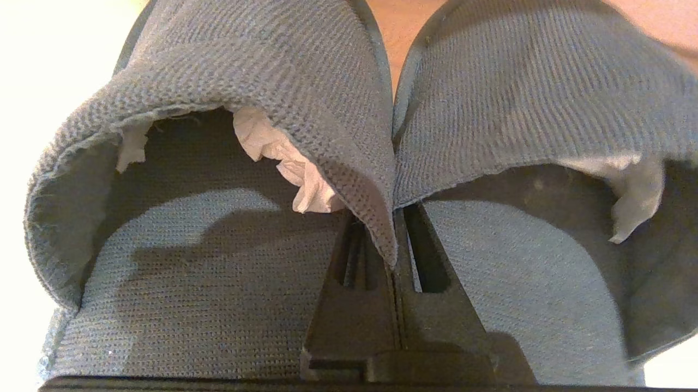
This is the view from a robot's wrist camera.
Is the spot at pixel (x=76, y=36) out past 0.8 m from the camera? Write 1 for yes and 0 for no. 0
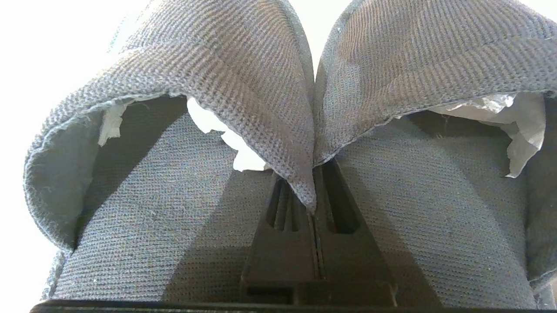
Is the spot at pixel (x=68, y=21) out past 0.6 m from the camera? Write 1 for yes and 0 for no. 0
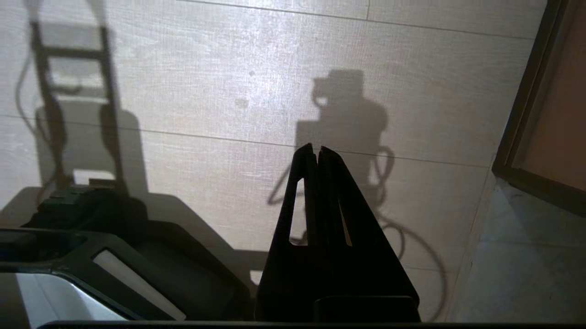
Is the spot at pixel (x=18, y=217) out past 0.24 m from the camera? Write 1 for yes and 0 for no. 1
